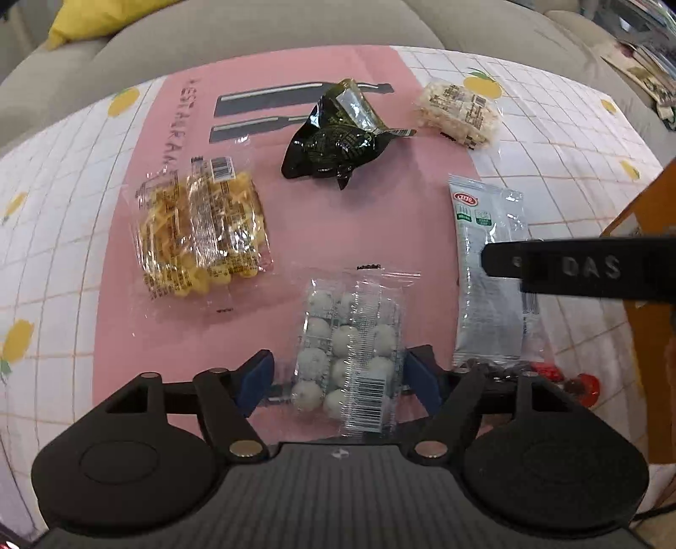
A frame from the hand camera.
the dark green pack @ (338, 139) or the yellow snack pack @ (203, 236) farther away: the dark green pack
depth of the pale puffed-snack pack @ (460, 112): 0.22 metres
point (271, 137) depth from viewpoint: 0.23 metres
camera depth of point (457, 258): 0.19 metres
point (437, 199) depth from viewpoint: 0.21 metres
